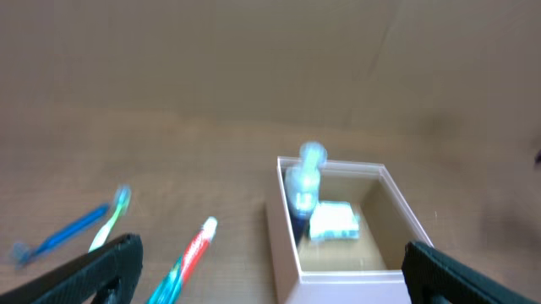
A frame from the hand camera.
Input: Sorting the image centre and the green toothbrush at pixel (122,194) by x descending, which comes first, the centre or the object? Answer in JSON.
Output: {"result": "the centre"}
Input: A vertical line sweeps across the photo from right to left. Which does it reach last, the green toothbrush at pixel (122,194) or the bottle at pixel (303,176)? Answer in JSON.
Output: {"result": "the green toothbrush"}
